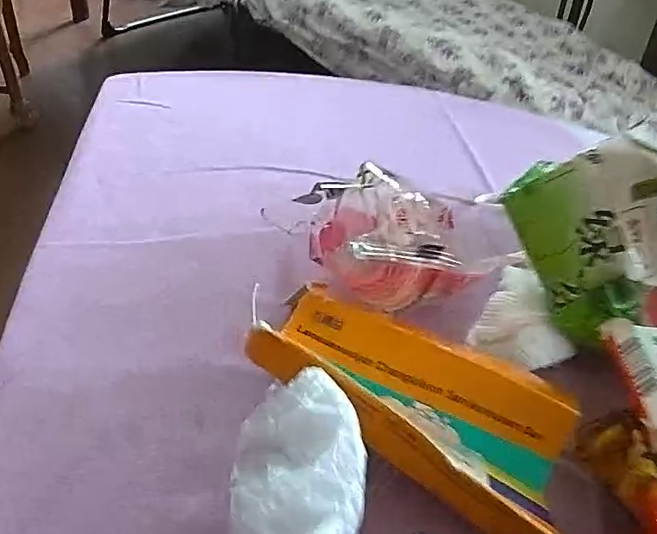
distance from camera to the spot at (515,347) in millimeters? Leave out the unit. 188
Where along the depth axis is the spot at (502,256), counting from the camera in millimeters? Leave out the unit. 247
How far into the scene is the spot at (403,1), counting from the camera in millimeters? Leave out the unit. 1303
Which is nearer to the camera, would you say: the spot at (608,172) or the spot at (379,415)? spot at (379,415)
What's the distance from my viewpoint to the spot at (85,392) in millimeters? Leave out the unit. 162
